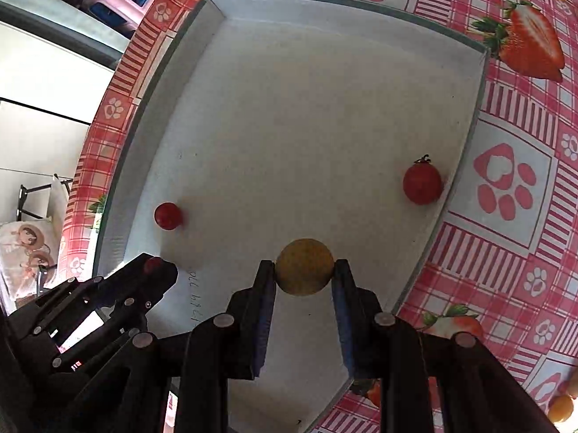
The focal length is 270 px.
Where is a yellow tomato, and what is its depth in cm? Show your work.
Pixel: (305, 266)
Opposite edges: (275, 267), (333, 267)
Size in pixels = 333 - 275 = 58 px
Physical size ≈ 2.5 cm
Distance = focal length · physical size / size in pixels = 270 · 2.5 / 58 = 11.6 cm
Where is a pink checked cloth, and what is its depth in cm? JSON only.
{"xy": [508, 182], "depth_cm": 12.6}
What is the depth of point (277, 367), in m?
0.16
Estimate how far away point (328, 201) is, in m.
0.15
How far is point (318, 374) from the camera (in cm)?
14.9
